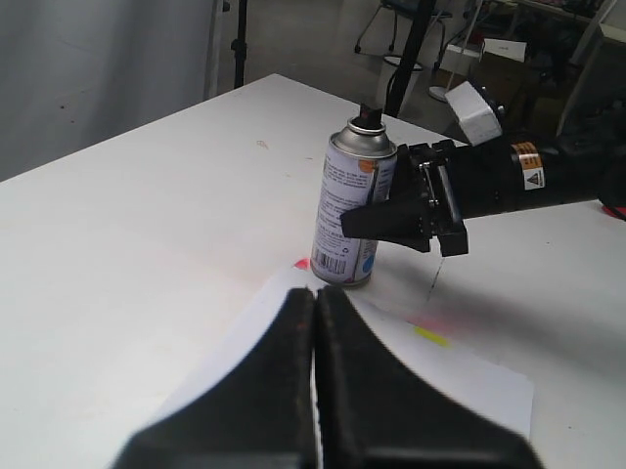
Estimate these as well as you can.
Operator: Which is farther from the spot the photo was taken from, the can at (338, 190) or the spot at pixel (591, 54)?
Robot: The spot at pixel (591, 54).
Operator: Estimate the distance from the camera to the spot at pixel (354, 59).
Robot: Around 13.3 ft.
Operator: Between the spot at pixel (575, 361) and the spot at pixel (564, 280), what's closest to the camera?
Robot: The spot at pixel (575, 361).
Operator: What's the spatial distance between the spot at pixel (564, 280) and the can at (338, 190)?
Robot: Around 1.0 ft.
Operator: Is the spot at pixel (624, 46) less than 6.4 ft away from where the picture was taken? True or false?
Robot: False.
